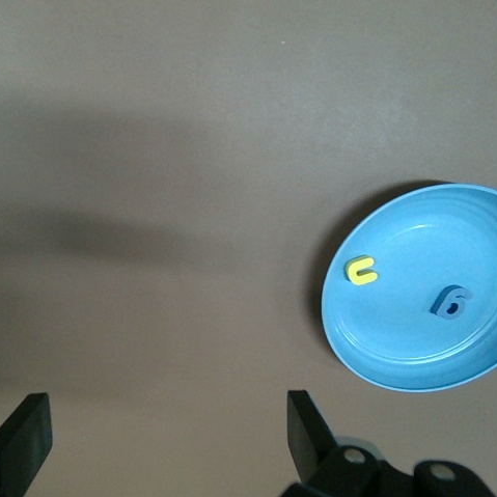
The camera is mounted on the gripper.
The left/right displacement of the blue plate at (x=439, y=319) relative to the tool tip is 9.5 inches right.
The fingertips would draw even with the blue plate after a forward move of 8.1 inches.
